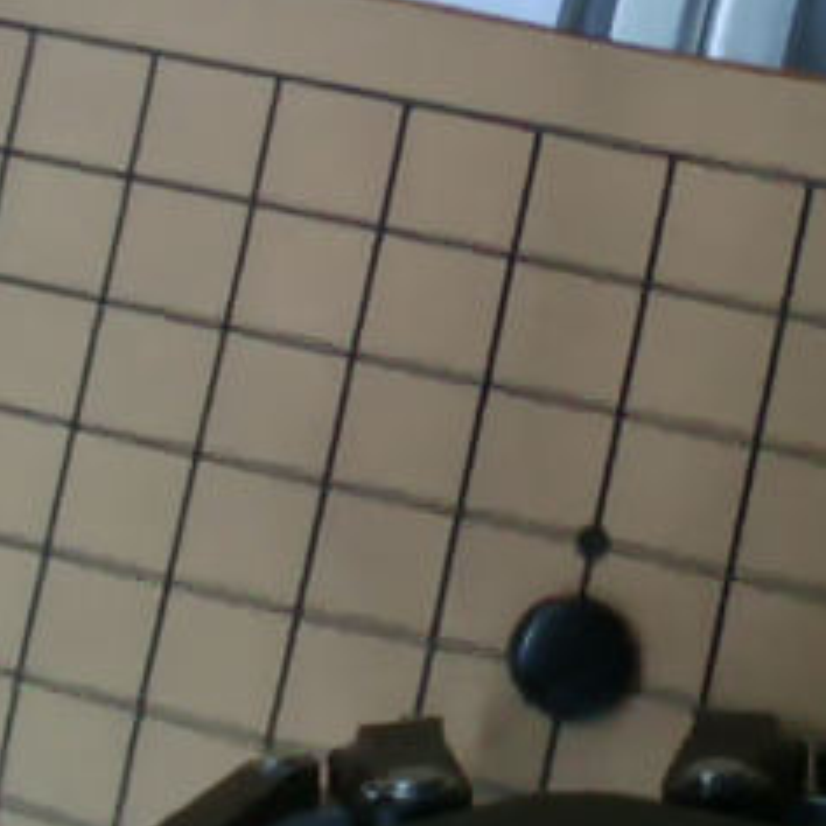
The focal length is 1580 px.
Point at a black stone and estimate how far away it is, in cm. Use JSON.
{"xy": [572, 649], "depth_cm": 26.8}
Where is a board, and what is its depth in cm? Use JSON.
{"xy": [106, 313], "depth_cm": 28.2}
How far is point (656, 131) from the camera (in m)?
0.272
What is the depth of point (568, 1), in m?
0.280
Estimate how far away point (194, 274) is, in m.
0.281
